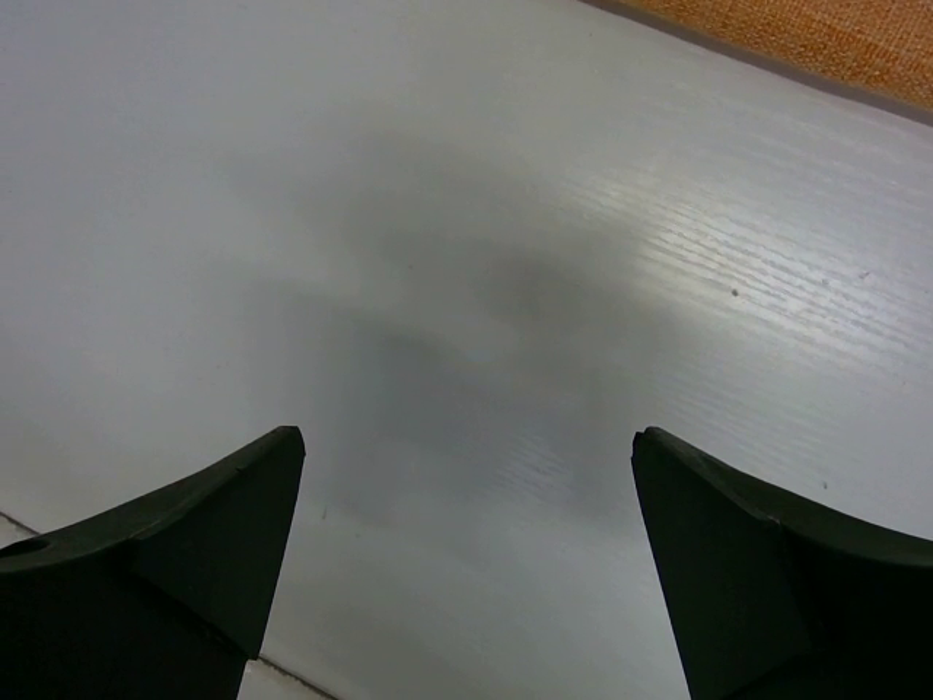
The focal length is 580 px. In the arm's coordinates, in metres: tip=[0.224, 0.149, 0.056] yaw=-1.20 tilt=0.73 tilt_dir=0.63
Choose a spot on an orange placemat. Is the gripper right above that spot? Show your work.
Orange placemat: pixel (872, 44)
Spot straight below the gripper: (510, 385)
Offset right in the image ≈ 0.109 m
Offset up in the image ≈ 0.108 m
Image right, in the arm's axes = (cos(yaw), sin(yaw)) = (cos(-1.20), sin(-1.20)) = (0.362, -0.932)
Image up, in the arm's axes = (-sin(yaw), cos(yaw)) = (0.932, 0.362)
Move = offset right × image right + offset up × image up = 0.109 × (0.362, -0.932) + 0.108 × (0.932, 0.362) = (0.140, -0.062) m
Target = tip + move = (0.224, 0.149) + (0.140, -0.062) = (0.364, 0.087) m
Length of the move = √(0.140² + (-0.062)²) = 0.153 m
Lined up (within 0.02 m)? 0.153 ≥ 0.02, so no
